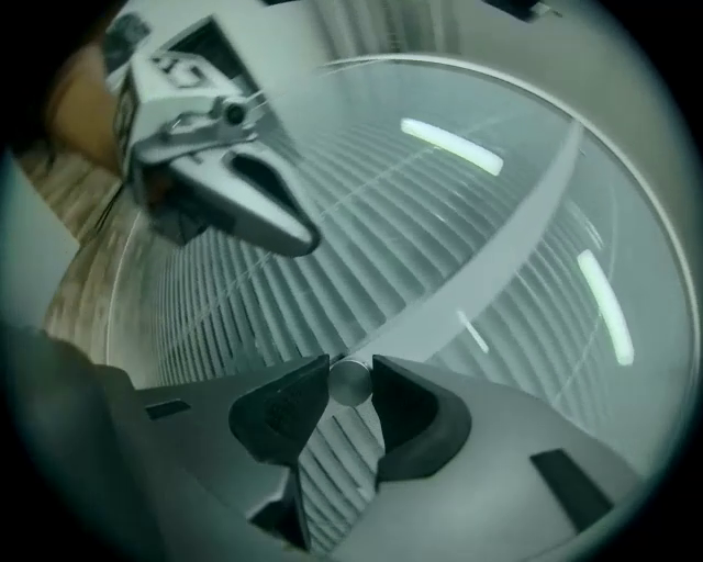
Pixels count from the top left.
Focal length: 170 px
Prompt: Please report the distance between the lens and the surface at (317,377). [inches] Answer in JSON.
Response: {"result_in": 3.3}

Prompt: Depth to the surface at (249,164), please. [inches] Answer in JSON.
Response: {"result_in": 3.8}

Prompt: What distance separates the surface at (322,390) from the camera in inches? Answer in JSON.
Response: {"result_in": 3.5}

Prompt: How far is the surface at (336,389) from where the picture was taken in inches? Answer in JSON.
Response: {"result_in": 3.8}

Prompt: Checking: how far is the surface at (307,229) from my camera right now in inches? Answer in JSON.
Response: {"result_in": 3.9}

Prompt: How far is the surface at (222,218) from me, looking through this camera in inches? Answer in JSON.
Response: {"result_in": 3.1}

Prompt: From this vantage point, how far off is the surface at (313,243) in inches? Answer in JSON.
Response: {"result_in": 4.0}

